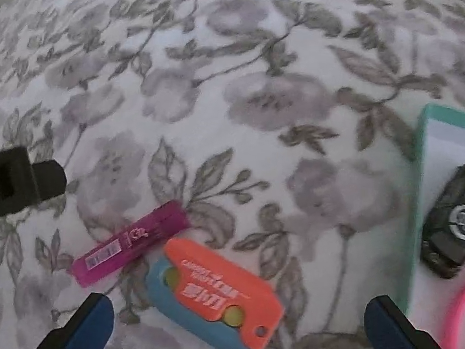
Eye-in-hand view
Question: The mint-rimmed tray — depth, in centimeters?
Answer: 12.4

Question: Between the magenta lead case and the white fleece blanket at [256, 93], which is nearer the lens?
Answer: magenta lead case

Question: width of the magenta lead case, in centimeters?
Answer: 1.9

Question: Estimate, in the real 3D scene, the distance from the white fleece blanket to the mint-rimmed tray at [415, 254]. Give it in centimeters.
Answer: 14.9

